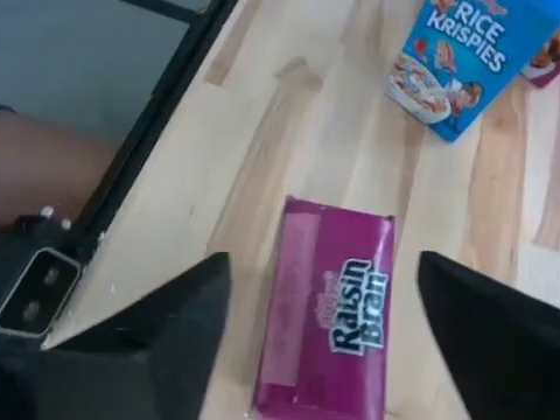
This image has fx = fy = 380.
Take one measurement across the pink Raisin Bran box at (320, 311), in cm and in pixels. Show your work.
Actual size ≈ 3.8 cm
Opposite edges: (269, 308), (387, 315)
Size in the image = √((387 - 269)² + (315 - 308)²) = 118 px
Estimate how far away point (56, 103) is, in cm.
114.2
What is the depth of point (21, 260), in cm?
17.9
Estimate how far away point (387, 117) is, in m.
0.306
